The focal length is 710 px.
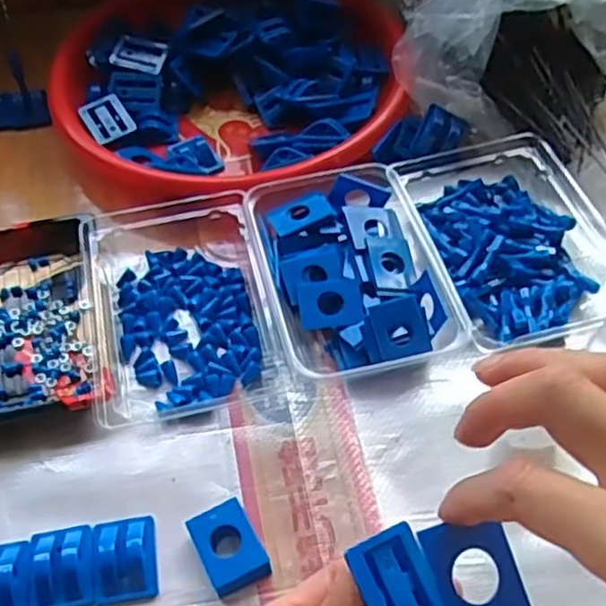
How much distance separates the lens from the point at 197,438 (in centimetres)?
42.9

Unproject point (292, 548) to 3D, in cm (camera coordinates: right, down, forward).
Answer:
(-0.6, 13.5, 38.5)

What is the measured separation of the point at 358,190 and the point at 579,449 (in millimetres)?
334

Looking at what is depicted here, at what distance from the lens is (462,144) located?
1.885 ft

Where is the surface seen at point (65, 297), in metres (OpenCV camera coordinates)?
(-0.167, -0.004, 0.491)

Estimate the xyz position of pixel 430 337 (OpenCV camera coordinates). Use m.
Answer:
(0.082, 0.022, 0.456)

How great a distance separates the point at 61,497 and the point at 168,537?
0.069 metres

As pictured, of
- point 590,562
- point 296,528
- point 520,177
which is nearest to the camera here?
point 590,562

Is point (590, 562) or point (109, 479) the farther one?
point (109, 479)

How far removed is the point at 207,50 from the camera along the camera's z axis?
0.611 meters

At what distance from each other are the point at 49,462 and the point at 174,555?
9.8cm

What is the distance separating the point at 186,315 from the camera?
479mm

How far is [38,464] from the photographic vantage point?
418mm

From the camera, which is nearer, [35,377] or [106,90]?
[35,377]

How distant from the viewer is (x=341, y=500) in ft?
1.312

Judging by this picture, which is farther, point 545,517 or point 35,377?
point 35,377

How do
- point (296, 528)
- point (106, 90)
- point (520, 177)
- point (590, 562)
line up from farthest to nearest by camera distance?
point (106, 90), point (520, 177), point (296, 528), point (590, 562)

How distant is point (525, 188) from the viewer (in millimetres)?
551

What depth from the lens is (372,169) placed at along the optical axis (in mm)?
521

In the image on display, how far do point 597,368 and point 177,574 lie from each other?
0.852 feet

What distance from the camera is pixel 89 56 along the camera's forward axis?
63.0 cm

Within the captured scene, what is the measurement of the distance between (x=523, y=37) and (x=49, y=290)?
42.6 centimetres

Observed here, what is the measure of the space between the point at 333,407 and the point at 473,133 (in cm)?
26.4
